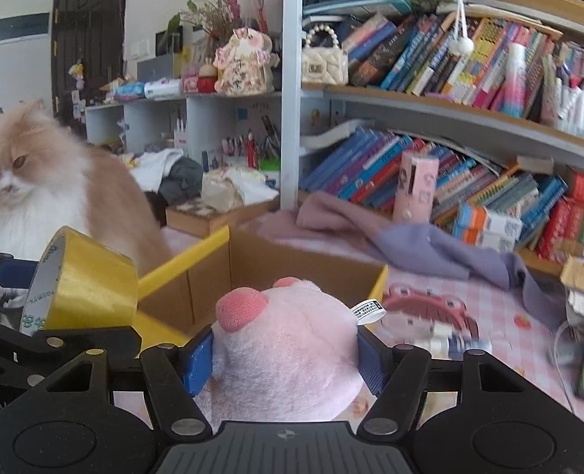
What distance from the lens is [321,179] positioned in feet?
2.761

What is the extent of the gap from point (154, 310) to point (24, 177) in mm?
225

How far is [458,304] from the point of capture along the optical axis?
1.679 feet

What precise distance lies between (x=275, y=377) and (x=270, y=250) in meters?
0.352

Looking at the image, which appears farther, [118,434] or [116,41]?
[116,41]

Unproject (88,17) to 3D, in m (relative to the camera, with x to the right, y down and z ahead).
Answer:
(-1.276, -1.432, 1.426)

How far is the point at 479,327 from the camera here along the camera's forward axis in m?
0.455

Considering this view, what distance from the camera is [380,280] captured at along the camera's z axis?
0.361 meters

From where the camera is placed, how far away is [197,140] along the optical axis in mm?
1036

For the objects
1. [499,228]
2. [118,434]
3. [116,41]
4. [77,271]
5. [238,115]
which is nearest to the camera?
[118,434]

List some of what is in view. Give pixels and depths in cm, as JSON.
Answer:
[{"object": "long-haired orange-and-white cat", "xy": [32, 190], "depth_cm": 28.2}, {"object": "yellow cardboard box", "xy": [190, 265], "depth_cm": 41.2}, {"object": "pink checked tablecloth", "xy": [510, 326], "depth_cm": 45.1}, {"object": "pink plush paw toy", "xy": [291, 348], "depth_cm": 10.9}]

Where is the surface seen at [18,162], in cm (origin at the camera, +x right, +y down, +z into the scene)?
(-29.6, -8.7, 25.5)

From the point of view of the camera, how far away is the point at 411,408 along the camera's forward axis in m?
0.060

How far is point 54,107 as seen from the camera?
6.488ft

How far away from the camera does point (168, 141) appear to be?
121.1 cm

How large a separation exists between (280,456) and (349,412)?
0.325 meters

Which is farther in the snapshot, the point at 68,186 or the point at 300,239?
the point at 300,239

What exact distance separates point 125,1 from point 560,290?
213.0 centimetres
